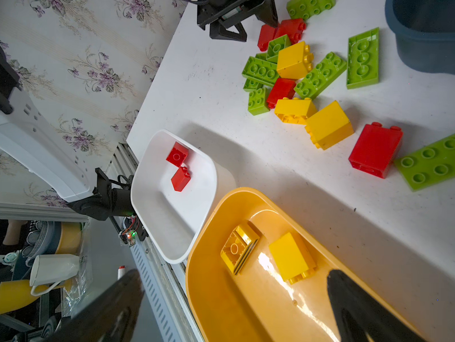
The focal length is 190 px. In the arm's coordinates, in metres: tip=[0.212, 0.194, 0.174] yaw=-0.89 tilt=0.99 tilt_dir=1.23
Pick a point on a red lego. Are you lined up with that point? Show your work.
Red lego: at (378, 144)
Where the gripper would land, going straight down: (321, 255)
Offset right in the image ≈ 0.073 m
Offset up in the image ≈ 0.097 m
Image right, in the arm's axes = (cos(yaw), sin(yaw)) = (cos(-0.89), sin(-0.89)) = (0.629, -0.777)
Image up, in the arm's axes = (-sin(yaw), cos(yaw)) = (0.777, 0.629)
Move = offset right × image right + offset up × image up = 0.073 × (0.629, -0.777) + 0.097 × (0.777, 0.629) = (0.121, 0.004) m
New position = tip + move = (0.212, 0.194) + (0.121, 0.004) = (0.333, 0.198) m
Length of the move = √(0.121² + 0.004²) = 0.121 m
Lined up (within 0.02 m)? 0.121 ≥ 0.02, so no
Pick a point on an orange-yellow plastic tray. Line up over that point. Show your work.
Orange-yellow plastic tray: at (247, 307)
Where the gripper would land, going straight down: (321, 255)
Offset right in the image ≈ -0.105 m
Offset up in the image ≈ -0.066 m
Image right, in the arm's axes = (cos(yaw), sin(yaw)) = (cos(-0.89), sin(-0.89)) = (0.629, -0.777)
Image up, in the arm's axes = (-sin(yaw), cos(yaw)) = (0.777, 0.629)
Move = offset right × image right + offset up × image up = -0.105 × (0.629, -0.777) + (-0.066) × (0.777, 0.629) = (-0.117, 0.040) m
New position = tip + move = (0.212, 0.194) + (-0.117, 0.040) = (0.095, 0.234) m
Length of the move = √((-0.117)² + 0.040²) = 0.124 m
Lined up to begin with (within 0.02 m)? 0.124 ≥ 0.02, so no
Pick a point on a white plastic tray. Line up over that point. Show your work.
White plastic tray: at (173, 213)
Where the gripper would land, going straight down: (321, 255)
Offset right in the image ≈ -0.288 m
Offset up in the image ≈ 0.066 m
Image right, in the arm's axes = (cos(yaw), sin(yaw)) = (cos(-0.89), sin(-0.89)) = (0.629, -0.777)
Image up, in the arm's axes = (-sin(yaw), cos(yaw)) = (0.777, 0.629)
Move = offset right × image right + offset up × image up = -0.288 × (0.629, -0.777) + 0.066 × (0.777, 0.629) = (-0.130, 0.265) m
New position = tip + move = (0.212, 0.194) + (-0.130, 0.265) = (0.082, 0.459) m
Length of the move = √((-0.130)² + 0.265²) = 0.295 m
Lined up to begin with (within 0.02 m)? 0.295 ≥ 0.02, so no
